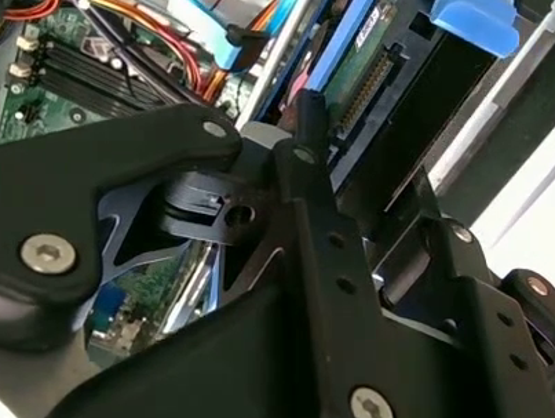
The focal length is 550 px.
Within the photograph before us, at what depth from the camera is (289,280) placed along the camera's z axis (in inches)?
3.40

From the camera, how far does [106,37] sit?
0.287 m

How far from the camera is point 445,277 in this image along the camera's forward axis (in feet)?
0.356

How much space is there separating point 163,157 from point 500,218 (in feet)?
1.252

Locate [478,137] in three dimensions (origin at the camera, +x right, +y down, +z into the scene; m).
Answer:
(0.078, -0.028, 0.205)

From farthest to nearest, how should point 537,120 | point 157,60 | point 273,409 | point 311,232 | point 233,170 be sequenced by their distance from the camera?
1. point 157,60
2. point 537,120
3. point 233,170
4. point 311,232
5. point 273,409

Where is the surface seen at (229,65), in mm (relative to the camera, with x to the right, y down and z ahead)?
(-15, -44, 165)

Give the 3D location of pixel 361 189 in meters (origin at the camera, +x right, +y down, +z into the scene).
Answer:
(0.022, -0.005, 0.141)

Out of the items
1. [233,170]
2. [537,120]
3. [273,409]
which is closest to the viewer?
[273,409]

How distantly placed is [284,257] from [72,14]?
31.6cm

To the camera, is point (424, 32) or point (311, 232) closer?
point (311, 232)

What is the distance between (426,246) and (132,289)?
0.385 meters

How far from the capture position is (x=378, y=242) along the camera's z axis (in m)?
0.141

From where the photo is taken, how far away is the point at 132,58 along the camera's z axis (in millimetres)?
295

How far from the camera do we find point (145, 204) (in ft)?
0.346

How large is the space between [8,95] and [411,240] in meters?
0.347

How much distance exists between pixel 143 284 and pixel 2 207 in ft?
1.350

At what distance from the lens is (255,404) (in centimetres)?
6.7

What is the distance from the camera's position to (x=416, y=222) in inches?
5.11

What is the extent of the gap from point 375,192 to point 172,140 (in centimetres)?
5.9

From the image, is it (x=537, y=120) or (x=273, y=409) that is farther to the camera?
(x=537, y=120)

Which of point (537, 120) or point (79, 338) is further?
point (537, 120)

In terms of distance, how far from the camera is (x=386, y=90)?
13.2cm
